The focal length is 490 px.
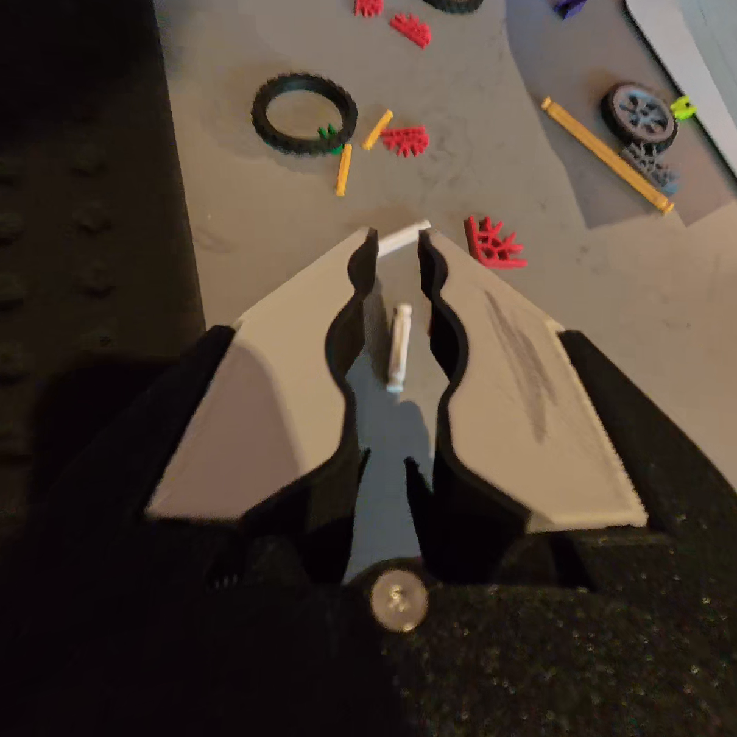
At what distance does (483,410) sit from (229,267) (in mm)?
135

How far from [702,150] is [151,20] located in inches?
11.48

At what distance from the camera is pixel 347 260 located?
0.115 meters

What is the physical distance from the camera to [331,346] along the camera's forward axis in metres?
0.094

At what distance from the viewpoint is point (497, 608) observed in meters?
0.055

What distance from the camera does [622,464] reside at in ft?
0.232

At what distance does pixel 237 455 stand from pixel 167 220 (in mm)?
121

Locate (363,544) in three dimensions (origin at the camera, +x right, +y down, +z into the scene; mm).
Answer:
(-1, 55, 171)

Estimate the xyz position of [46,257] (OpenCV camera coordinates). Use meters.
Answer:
(-0.097, -0.035, 0.152)

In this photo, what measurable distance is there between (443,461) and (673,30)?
1.164 ft

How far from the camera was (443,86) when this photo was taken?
22.8cm

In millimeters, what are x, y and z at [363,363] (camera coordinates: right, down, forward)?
(-1, -3, 186)

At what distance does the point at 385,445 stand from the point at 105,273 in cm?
10.7

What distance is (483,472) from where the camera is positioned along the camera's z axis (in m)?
0.071

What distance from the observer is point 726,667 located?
0.053m

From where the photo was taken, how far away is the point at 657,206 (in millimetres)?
231

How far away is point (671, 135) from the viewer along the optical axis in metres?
0.241
